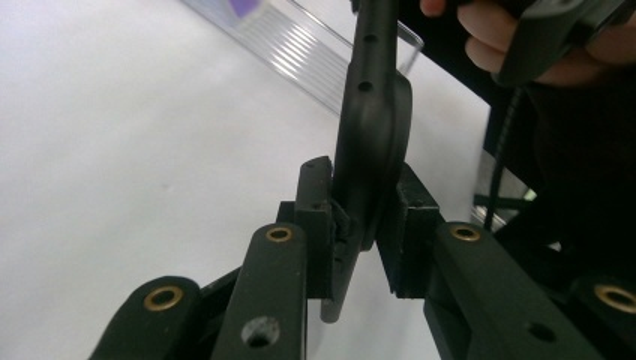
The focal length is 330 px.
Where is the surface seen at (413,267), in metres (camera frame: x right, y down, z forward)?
(0.024, 0.022, 0.082)

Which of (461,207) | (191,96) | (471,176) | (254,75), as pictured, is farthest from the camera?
(471,176)

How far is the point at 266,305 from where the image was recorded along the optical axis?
53mm

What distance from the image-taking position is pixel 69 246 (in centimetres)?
18.3

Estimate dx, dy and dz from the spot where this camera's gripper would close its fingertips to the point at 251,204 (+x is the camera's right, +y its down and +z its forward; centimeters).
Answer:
(-5.9, 1.2, 13.0)

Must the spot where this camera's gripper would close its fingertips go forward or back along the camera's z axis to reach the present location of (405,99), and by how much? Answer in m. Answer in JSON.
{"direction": "back", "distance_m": 0.025}

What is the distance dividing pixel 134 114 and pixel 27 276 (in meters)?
0.12

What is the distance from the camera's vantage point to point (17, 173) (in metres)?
0.19

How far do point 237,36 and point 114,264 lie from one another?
24.2 cm

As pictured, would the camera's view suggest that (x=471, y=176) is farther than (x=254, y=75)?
Yes

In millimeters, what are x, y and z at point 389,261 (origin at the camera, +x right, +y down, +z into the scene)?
(20, 22, 87)

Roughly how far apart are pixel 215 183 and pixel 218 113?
0.07 meters

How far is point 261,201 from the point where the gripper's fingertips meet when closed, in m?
0.15

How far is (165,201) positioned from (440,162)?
28.5 cm

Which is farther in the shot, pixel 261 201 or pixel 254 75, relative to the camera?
pixel 254 75

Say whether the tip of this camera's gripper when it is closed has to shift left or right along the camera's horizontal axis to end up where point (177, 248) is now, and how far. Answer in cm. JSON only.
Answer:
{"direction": "left", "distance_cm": 9.9}

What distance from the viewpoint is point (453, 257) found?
0.06 m

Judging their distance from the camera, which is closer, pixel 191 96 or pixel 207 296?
pixel 207 296

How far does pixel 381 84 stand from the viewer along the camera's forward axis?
0.08 meters

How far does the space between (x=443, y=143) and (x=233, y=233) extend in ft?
0.90

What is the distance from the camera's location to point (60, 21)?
0.826 feet

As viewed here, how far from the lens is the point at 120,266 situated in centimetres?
18.8

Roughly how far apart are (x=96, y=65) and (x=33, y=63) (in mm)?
37

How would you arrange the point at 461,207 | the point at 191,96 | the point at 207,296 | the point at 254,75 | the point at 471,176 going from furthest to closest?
the point at 471,176, the point at 461,207, the point at 254,75, the point at 191,96, the point at 207,296

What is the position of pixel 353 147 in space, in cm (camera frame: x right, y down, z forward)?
(0.9, -0.8, 8.3)

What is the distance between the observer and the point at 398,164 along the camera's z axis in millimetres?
86

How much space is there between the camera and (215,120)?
0.27 m
